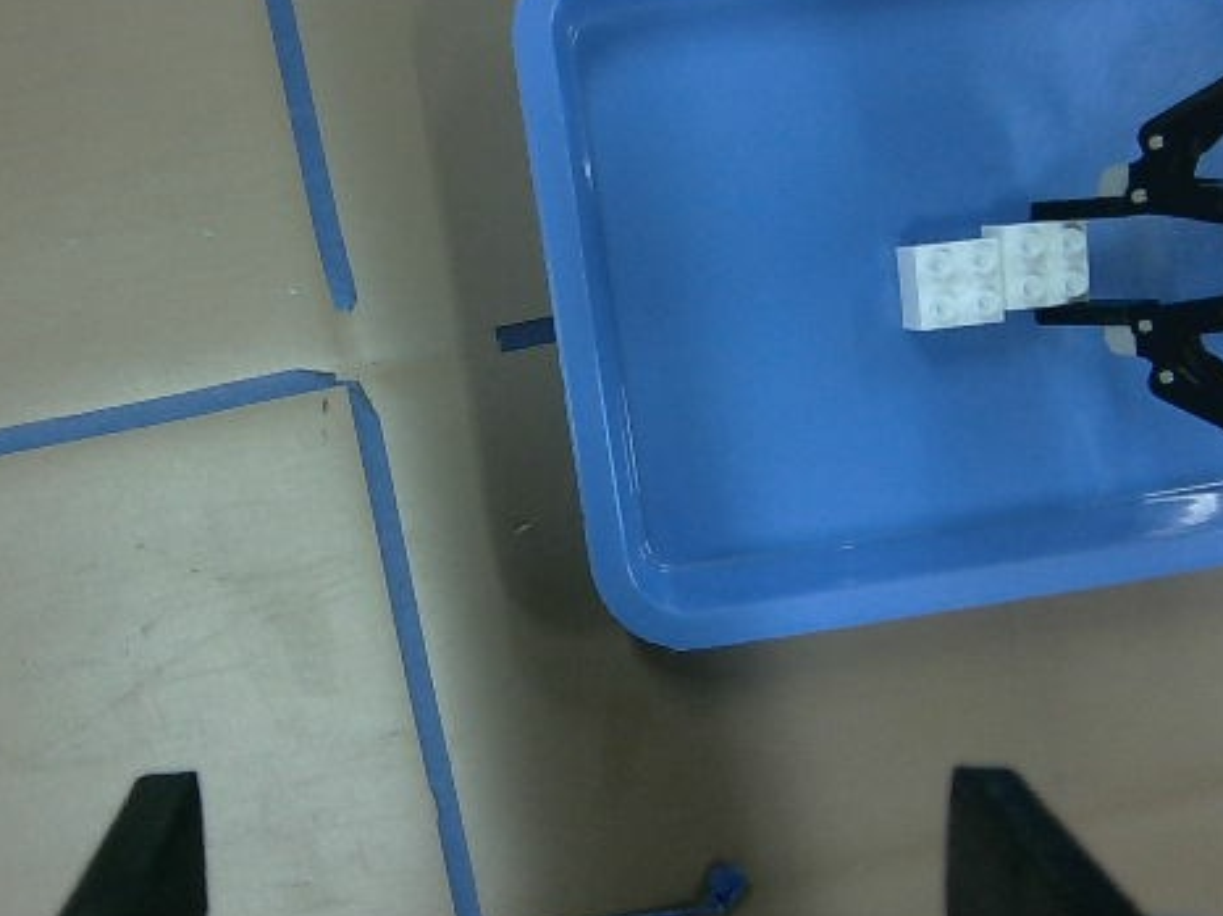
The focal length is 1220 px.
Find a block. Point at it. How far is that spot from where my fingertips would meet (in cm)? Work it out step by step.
Where the fingertips would meet: at (581, 782), depth: about 16.0 cm
Block: at (948, 282), depth: about 45.6 cm
Ahead = object depth - fingertip depth = 45.6 - 16.0 = 29.6 cm
Right of the fingertips: about 16.0 cm
Down from the fingertips: about -8.1 cm
Straight-line distance = sqrt(ahead^2 + right^2 + down^2) = sqrt(29.6^2 + 16.0^2 + (-8.1)^2) = 34.6 cm
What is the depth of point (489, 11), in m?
0.469
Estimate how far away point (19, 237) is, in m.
0.469
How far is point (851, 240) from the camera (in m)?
0.475
